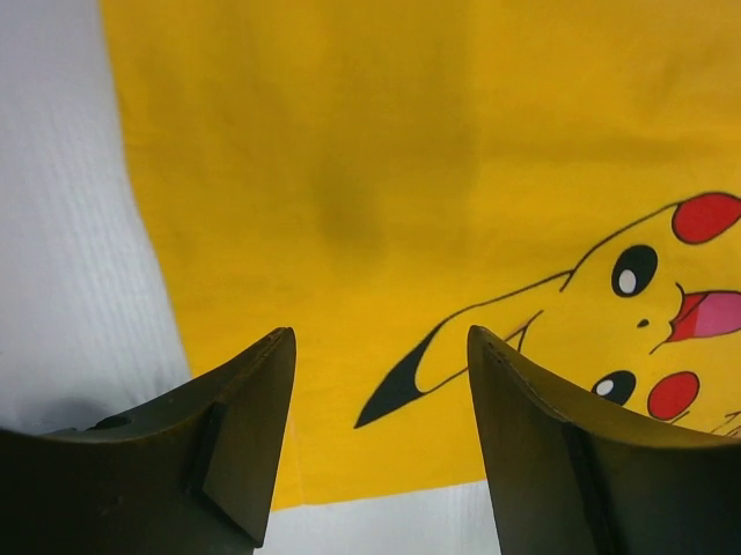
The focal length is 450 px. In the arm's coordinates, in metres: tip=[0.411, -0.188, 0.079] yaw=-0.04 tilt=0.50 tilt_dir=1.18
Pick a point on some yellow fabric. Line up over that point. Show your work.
Yellow fabric: pixel (356, 170)
Spot straight below the gripper: (358, 275)
Error right in the picture ≈ 0.000 m
Error up in the picture ≈ 0.045 m
Picture right, in the arm's axes = (cos(yaw), sin(yaw)) = (cos(-0.04), sin(-0.04)) = (0.999, -0.040)
Picture up, in the arm's axes = (-sin(yaw), cos(yaw)) = (0.040, 0.999)
Move = error right · picture right + error up · picture up = 0.000 · (0.999, -0.040) + 0.045 · (0.040, 0.999) = (0.002, 0.045) m
New position = tip + move = (0.411, -0.188) + (0.002, 0.045) = (0.413, -0.143) m
Length of the move = √(0.002² + 0.045²) = 0.045 m
Already lined up (within 0.02 m)? 0.045 ≥ 0.02, so no
